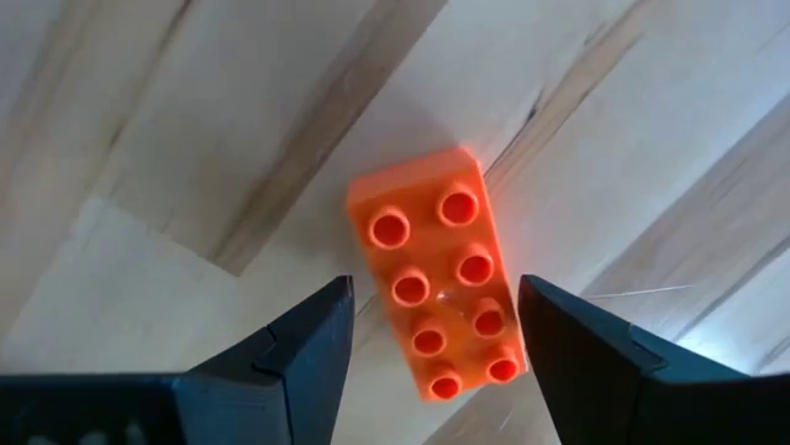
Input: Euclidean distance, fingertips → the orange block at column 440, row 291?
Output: 0.009 metres
